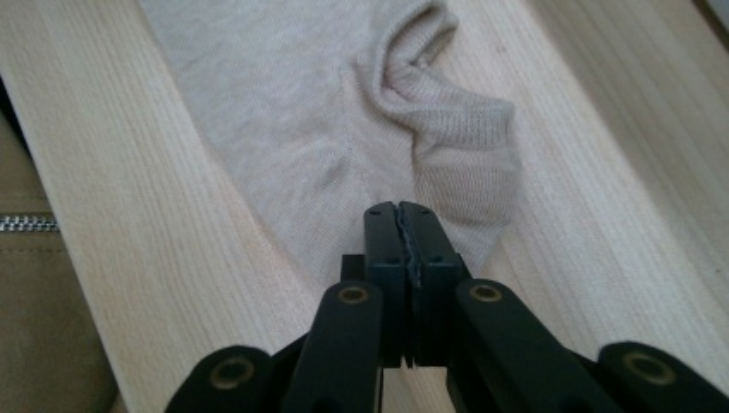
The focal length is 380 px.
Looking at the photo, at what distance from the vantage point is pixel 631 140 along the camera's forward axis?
0.117 meters

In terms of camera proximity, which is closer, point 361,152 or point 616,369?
point 616,369

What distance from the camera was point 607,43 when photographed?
0.397 ft

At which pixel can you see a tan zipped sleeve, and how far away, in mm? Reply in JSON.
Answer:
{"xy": [26, 258], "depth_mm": 147}

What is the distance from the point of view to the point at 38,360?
14.0 cm

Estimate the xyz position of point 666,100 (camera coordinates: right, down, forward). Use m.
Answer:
(0.096, -0.033, 0.117)

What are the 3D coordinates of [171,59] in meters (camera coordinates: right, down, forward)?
(-0.068, -0.052, 0.131)

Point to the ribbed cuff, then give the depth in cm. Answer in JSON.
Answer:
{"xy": [447, 121], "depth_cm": 12.1}

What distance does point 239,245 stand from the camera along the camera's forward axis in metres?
0.121

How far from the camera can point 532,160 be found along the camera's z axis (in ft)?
0.388

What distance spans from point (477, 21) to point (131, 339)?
0.508 ft

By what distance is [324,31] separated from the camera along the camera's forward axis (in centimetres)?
12.8

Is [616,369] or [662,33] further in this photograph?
[662,33]

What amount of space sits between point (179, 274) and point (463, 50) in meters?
0.119

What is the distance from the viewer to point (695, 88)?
11.7cm

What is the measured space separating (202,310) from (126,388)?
0.034 m

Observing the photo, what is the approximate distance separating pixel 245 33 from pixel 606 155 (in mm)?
127

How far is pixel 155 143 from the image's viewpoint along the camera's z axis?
0.128m
